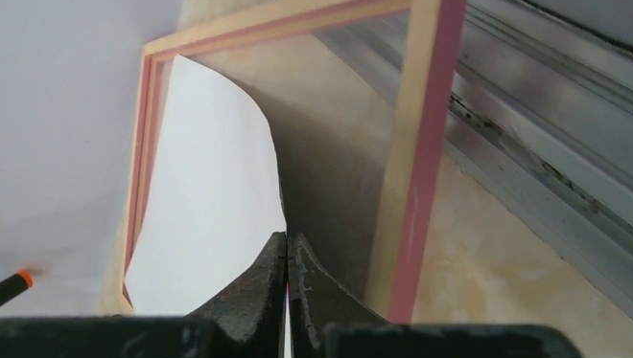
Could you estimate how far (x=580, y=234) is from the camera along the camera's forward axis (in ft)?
0.54

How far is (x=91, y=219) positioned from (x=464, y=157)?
62.1 centimetres

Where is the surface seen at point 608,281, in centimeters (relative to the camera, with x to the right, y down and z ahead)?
(10.3, 3.6, 14.8)

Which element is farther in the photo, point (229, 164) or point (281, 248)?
point (229, 164)

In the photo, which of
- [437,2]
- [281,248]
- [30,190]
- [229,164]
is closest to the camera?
[281,248]

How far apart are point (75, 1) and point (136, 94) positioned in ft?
0.43

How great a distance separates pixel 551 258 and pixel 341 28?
0.571ft

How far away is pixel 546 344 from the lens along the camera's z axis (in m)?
0.03

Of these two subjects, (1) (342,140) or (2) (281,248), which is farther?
(1) (342,140)

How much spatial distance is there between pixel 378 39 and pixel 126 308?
1.765 feet

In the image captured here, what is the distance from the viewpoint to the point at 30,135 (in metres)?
0.52

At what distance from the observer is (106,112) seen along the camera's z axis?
54.6 centimetres

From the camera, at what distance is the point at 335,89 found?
26.4cm

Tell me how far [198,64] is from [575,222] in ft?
1.17

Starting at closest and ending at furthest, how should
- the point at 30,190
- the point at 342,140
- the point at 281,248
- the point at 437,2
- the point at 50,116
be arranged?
the point at 281,248
the point at 437,2
the point at 342,140
the point at 50,116
the point at 30,190

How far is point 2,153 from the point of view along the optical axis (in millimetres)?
517

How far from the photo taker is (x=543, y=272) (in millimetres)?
163

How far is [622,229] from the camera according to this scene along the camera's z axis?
0.16 m

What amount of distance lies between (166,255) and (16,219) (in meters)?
0.32

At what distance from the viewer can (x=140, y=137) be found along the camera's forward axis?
1.702 feet

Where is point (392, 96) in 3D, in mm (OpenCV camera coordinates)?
(41, -45, 227)

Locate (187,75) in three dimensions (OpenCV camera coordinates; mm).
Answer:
(-136, -110, 433)

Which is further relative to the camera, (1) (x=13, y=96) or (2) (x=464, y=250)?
(1) (x=13, y=96)
